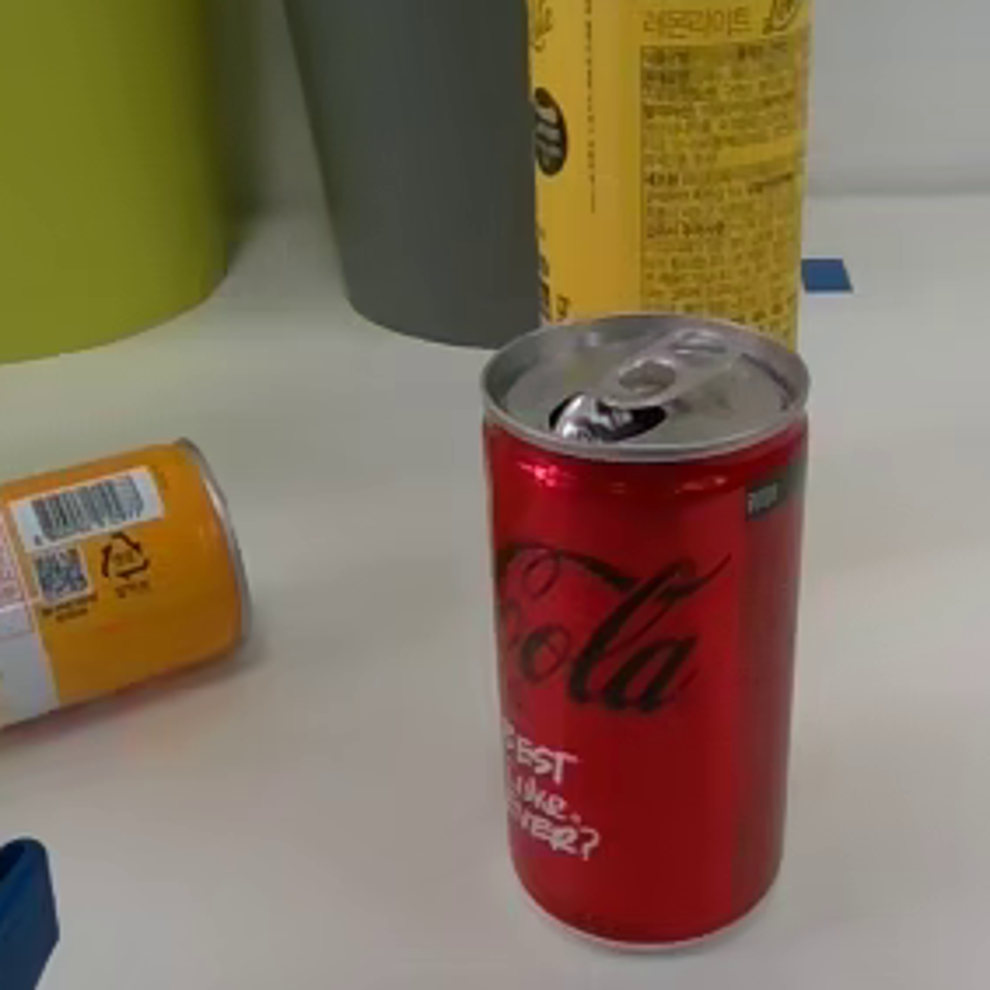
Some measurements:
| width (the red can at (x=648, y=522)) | 5 centimeters |
